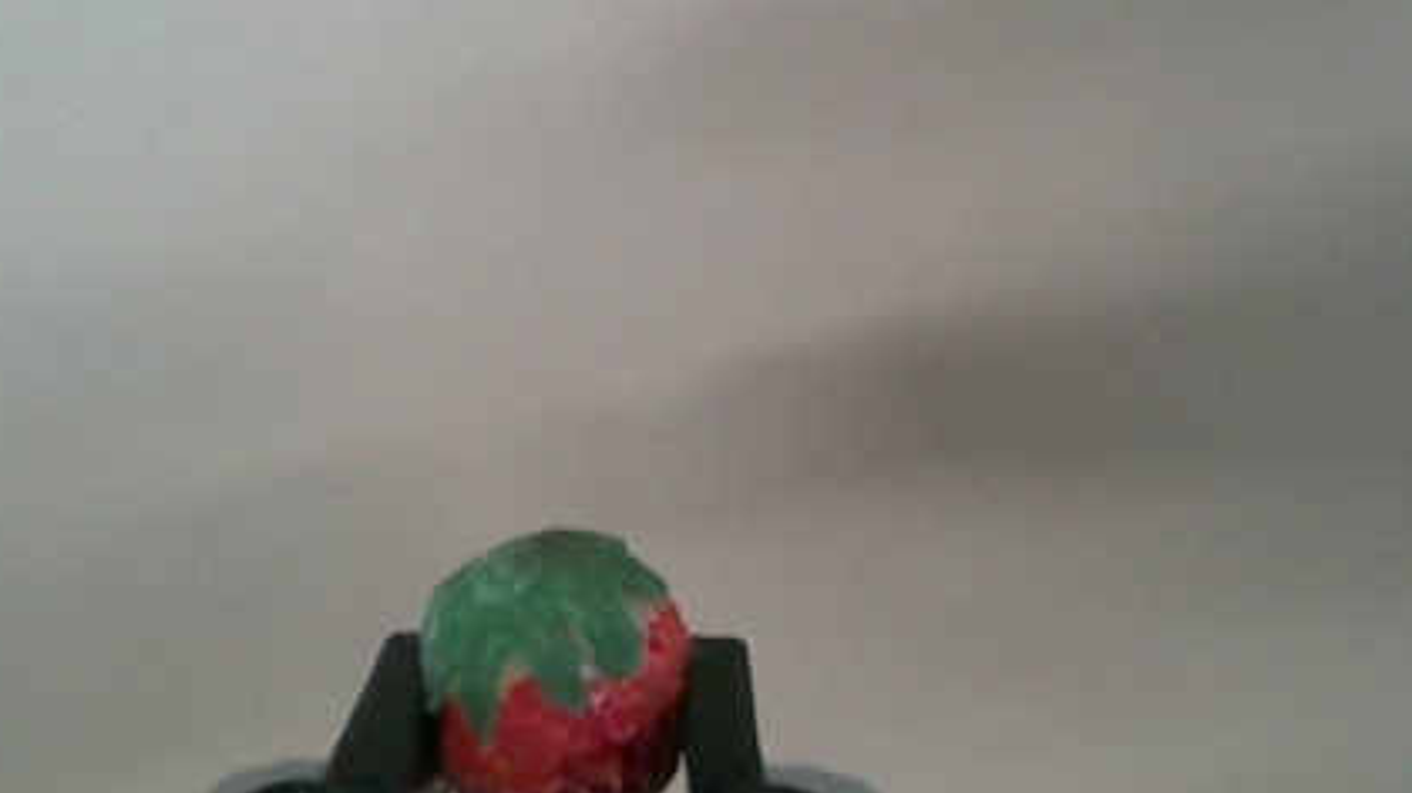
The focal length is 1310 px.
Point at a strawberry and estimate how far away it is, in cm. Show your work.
Location: (556, 646)
Endpoints: (425, 687), (684, 687)
Size in pixels = 684 - 425 = 259 px
Real size ≈ 2.8 cm
Depth = focal length · real size / size in pixels = 1310 · 2.8 / 259 = 14.2 cm
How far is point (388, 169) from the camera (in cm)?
25.7
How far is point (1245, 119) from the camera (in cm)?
23.9
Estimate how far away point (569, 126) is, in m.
0.25
